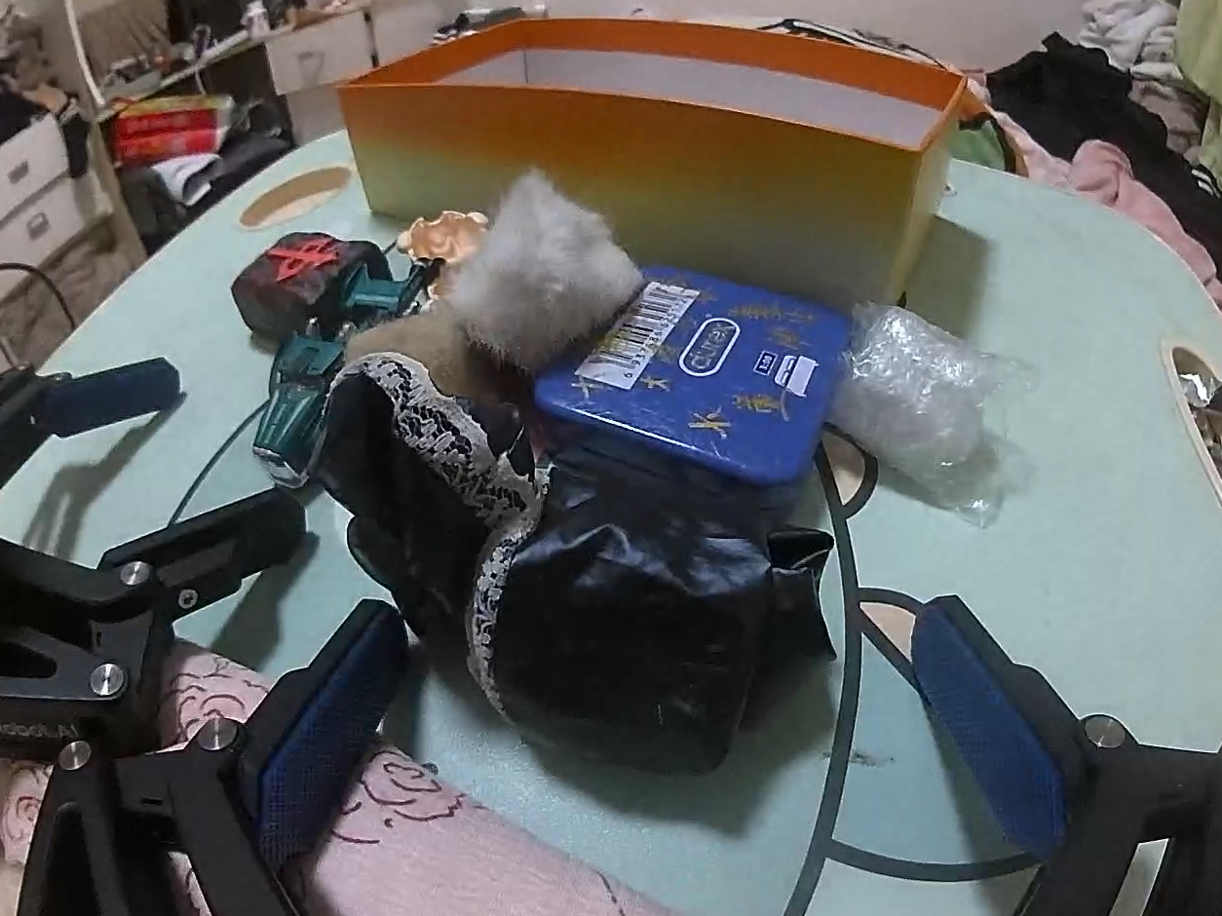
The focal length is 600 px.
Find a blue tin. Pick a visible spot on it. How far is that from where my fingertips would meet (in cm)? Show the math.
Where the fingertips would meet: at (664, 597), depth ≈ 12.9 cm
Blue tin: at (709, 384), depth ≈ 13.3 cm
Ahead = object depth - fingertip depth = 13.3 - 12.9 = 0.4 cm
Right of the fingertips ≈ 1.0 cm
Down from the fingertips ≈ -4.7 cm
Distance = √(ahead² + right² + down²) = √(0.4² + 1.0² + (-4.7)²) = 4.8 cm
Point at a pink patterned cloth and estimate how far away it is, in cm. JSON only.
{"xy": [483, 891], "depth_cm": 6.1}
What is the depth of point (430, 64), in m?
0.239
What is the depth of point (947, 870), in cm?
7.8
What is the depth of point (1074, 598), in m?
0.114
